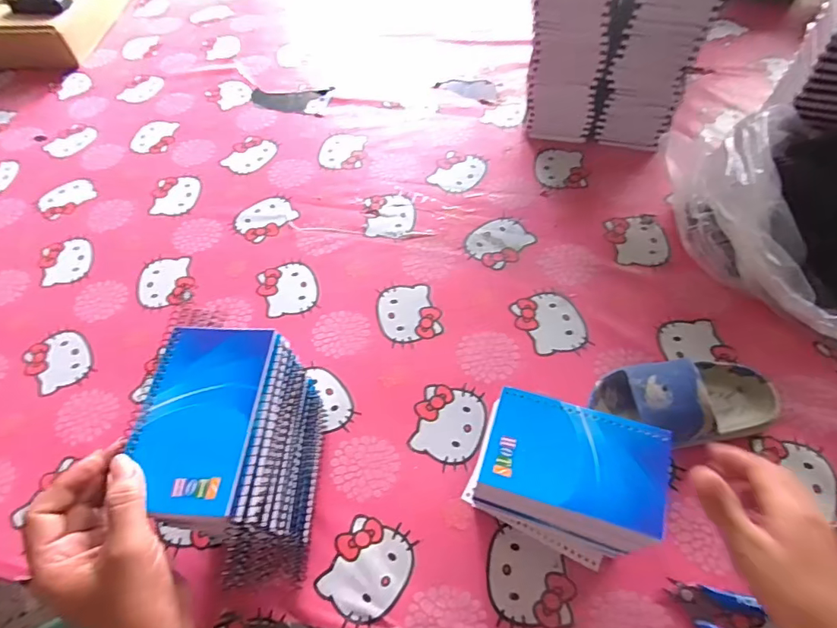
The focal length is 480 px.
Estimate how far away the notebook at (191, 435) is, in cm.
33.3
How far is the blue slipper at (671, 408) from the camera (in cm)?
46.1
